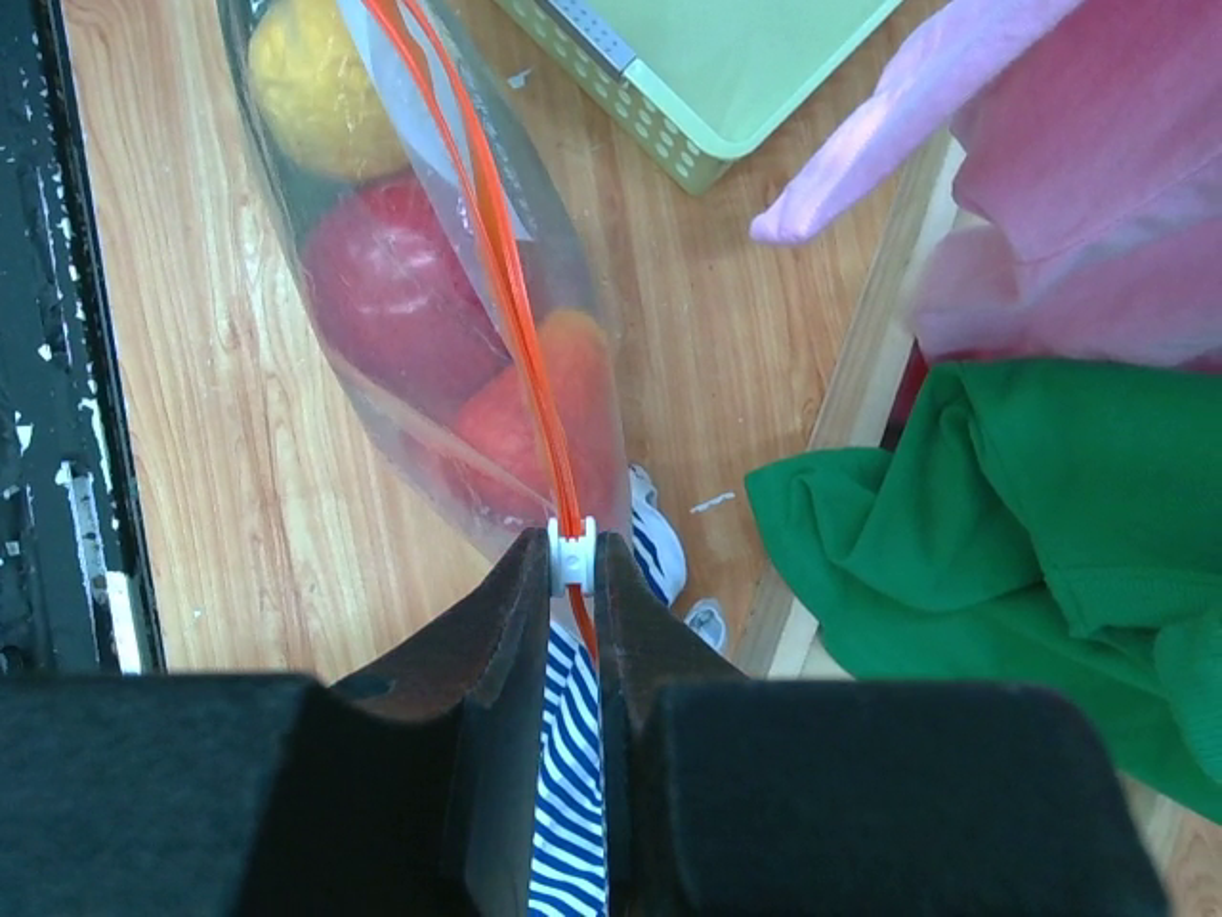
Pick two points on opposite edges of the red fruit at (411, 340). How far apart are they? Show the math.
Real span ≈ 6.6 cm
Edges: (341, 202), (450, 415)
Apparent span = √((450 − 341)² + (415 − 202)²) = 239 px
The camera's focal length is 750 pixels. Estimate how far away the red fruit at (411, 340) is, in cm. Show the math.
Depth = focal length × real span ÷ apparent span = 750 × 6.6 ÷ 239 = 20.7 cm
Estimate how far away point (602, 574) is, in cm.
11.8
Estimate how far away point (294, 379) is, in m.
0.39
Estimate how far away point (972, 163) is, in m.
0.21
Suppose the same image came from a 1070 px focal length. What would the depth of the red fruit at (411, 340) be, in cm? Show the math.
Depth = focal length × real span ÷ apparent span = 1070 × 6.6 ÷ 239 = 29.5 cm
